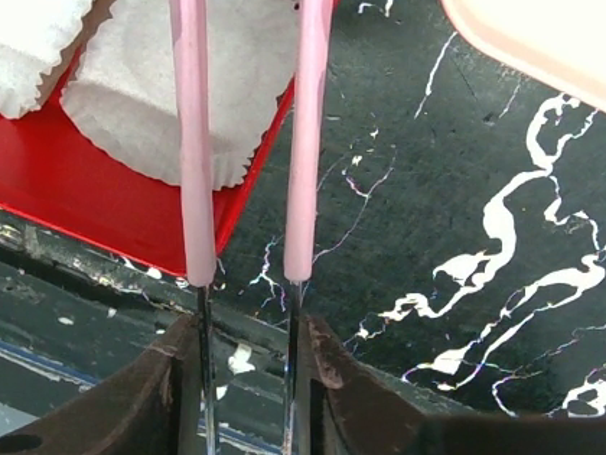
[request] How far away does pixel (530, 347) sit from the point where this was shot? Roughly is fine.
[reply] 30 cm.
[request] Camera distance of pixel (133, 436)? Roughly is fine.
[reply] 8 cm.
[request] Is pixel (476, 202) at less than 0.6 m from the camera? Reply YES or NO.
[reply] YES.
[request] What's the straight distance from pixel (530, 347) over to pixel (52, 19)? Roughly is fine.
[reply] 25 cm.
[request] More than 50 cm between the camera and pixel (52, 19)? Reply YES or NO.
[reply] NO.
